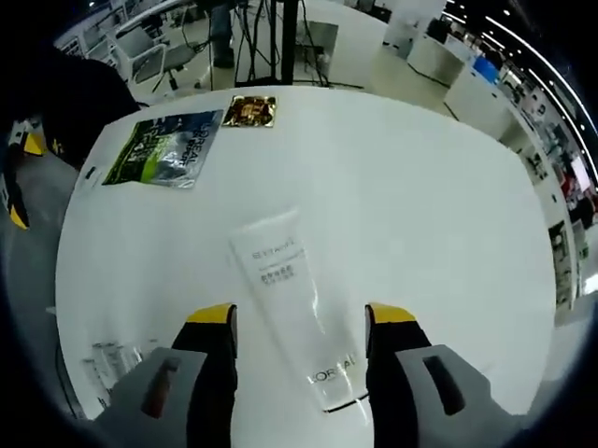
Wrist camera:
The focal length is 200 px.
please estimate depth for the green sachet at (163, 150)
approximately 179 mm
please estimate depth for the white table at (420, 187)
approximately 192 mm
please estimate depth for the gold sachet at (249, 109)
approximately 215 mm
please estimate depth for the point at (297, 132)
approximately 204 mm
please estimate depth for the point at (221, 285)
approximately 137 mm
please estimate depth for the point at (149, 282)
approximately 129 mm
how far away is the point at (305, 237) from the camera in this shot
approximately 158 mm
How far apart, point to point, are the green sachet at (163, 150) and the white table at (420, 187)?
approximately 299 mm
